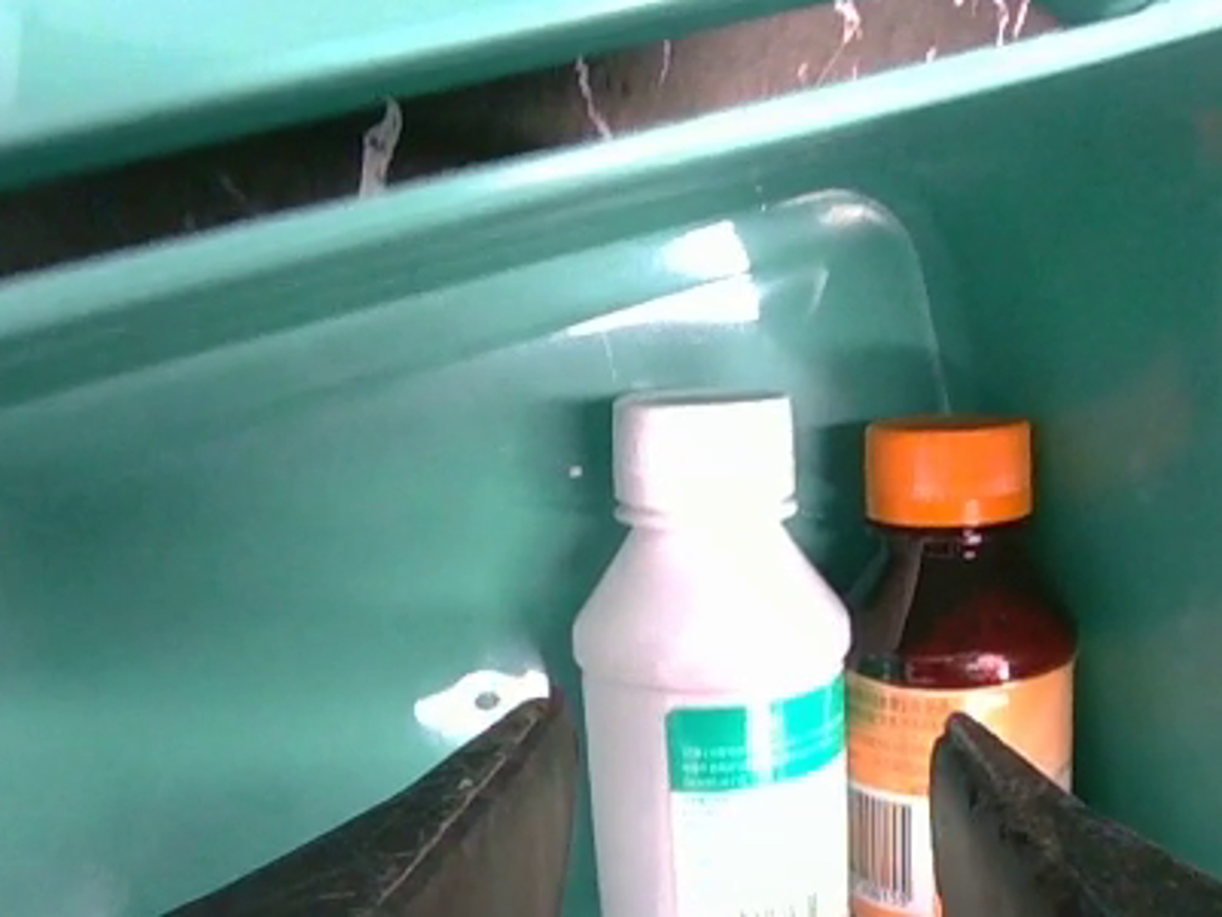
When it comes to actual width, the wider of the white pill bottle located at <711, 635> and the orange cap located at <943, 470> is the white pill bottle.
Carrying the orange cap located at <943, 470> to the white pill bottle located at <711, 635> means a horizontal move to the left in the frame.
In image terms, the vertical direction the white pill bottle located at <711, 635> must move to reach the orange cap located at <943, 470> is up.
